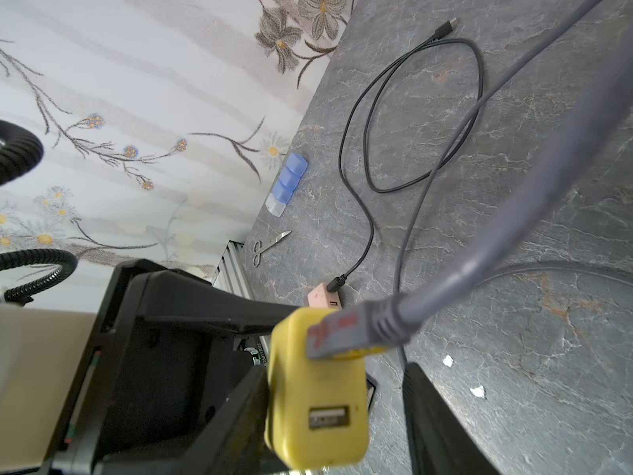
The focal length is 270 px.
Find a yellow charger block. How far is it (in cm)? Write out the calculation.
Pixel: (316, 424)
Edges: (269, 388), (366, 388)
Size in pixels = 366 - 269 = 97 px
Physical size ≈ 3.3 cm
Depth = focal length · physical size / size in pixels = 270 · 3.3 / 97 = 9.2 cm
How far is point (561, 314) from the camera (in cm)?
18.7
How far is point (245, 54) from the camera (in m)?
0.506
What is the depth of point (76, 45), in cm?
39.8
